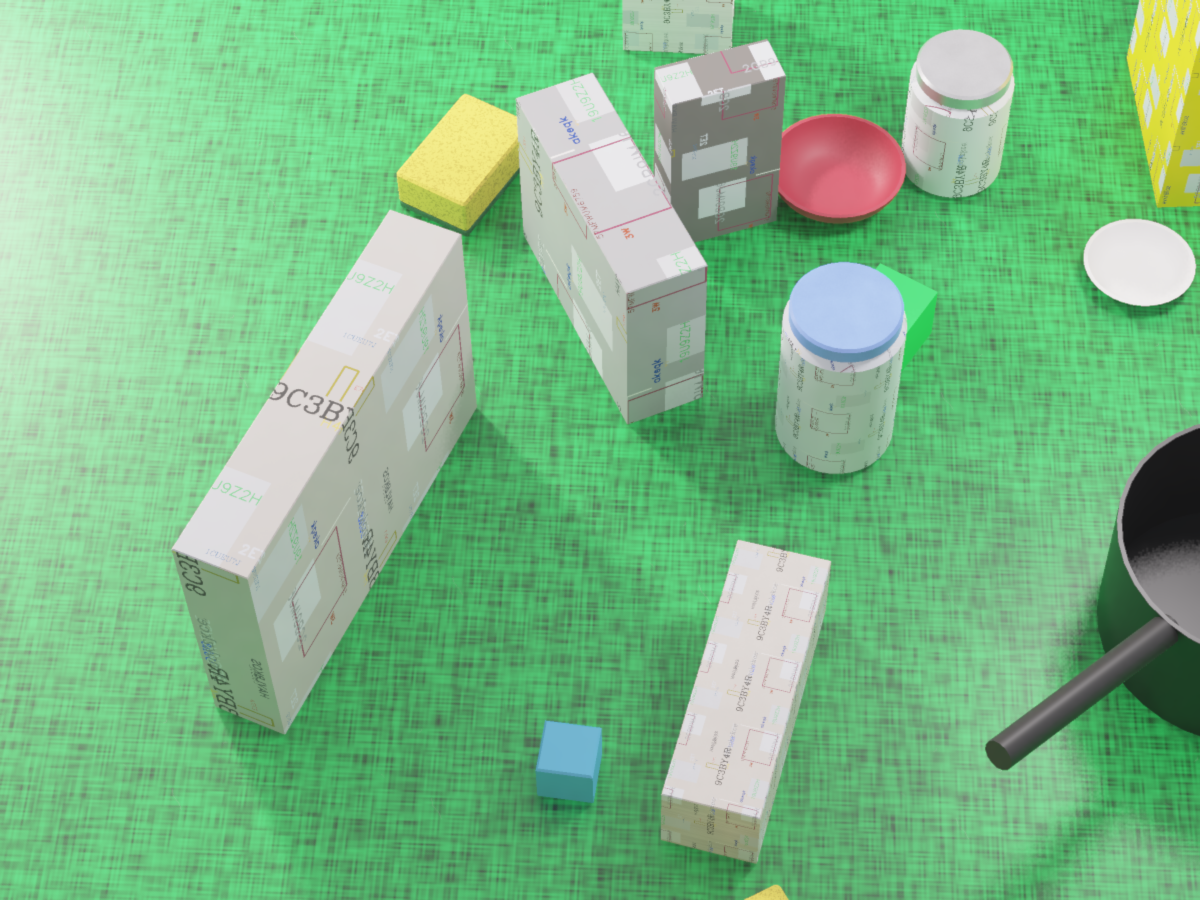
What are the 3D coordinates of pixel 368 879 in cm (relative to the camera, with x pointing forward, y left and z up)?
(172.0, 15.6, -28.9)

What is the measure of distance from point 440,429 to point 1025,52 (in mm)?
630

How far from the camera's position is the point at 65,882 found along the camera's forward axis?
67.77 inches

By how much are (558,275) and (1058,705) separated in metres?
0.556

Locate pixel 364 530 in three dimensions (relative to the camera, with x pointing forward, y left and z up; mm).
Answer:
(1793, 165, -56)

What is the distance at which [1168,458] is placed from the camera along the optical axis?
1.795 meters

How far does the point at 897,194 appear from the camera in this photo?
2.056 m

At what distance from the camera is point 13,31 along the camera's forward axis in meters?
2.173

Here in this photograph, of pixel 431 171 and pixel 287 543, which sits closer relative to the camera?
pixel 287 543

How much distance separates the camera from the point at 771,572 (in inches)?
69.84

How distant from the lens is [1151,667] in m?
1.746

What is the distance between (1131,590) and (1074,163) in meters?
0.482

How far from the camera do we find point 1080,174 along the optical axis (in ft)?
6.777

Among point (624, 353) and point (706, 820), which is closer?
point (706, 820)

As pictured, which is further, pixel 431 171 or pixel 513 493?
pixel 431 171

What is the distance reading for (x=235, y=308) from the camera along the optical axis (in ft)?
6.558

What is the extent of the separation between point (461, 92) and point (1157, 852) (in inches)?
33.57
